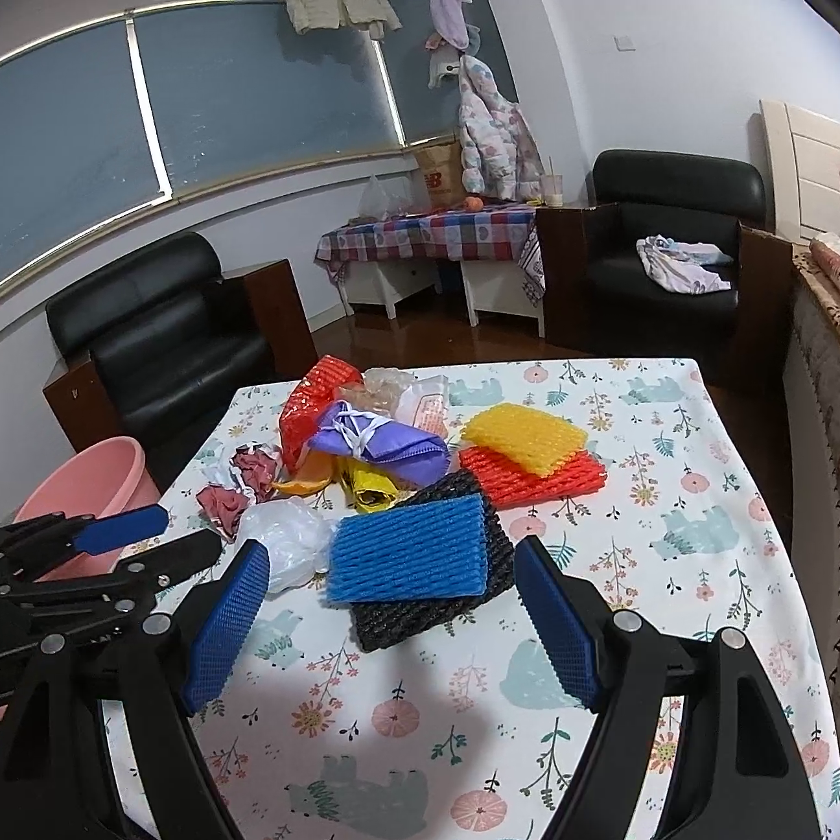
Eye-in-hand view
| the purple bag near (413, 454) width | 3.4 centimetres |
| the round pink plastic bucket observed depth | 41.2 centimetres |
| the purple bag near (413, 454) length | 9.6 centimetres |
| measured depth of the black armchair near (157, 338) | 133.0 centimetres |
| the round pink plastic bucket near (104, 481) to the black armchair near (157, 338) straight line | 116.2 centimetres |
